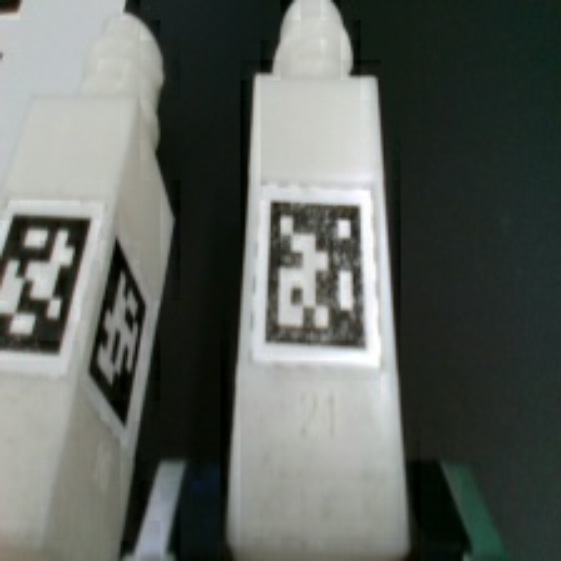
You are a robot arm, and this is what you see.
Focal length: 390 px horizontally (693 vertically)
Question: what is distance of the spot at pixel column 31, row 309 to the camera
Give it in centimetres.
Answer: 8.3 cm.

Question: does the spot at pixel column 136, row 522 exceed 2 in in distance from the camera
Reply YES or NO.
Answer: YES

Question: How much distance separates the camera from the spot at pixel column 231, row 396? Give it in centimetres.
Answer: That's 10.6 cm.

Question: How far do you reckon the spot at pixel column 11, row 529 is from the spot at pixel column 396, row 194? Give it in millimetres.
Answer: Around 106 mm, point to point.

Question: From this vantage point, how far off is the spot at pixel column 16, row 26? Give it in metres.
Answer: 0.157 m.

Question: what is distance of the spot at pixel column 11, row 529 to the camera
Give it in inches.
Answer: 2.7 in.

